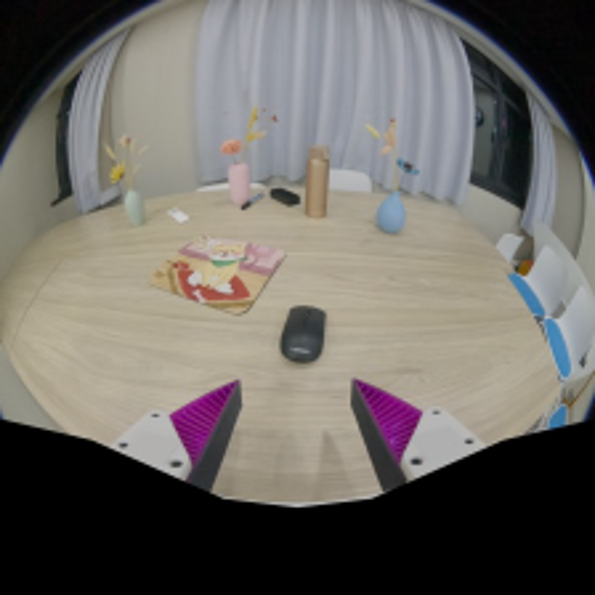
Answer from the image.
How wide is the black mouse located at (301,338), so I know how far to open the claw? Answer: 0.051m
